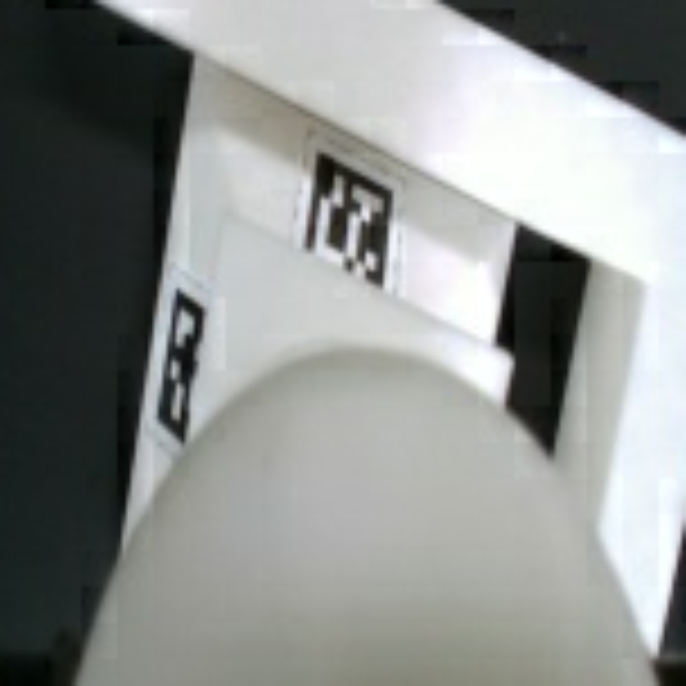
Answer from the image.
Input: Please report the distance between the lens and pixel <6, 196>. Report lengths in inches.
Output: 7.2 inches
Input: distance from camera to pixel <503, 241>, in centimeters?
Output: 18.7 centimeters
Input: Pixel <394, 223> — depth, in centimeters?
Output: 18.0 centimeters
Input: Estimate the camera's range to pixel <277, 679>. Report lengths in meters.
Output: 0.064 meters
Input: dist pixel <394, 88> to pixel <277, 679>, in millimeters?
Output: 107 millimeters
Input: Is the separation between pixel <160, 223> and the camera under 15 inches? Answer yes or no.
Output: yes
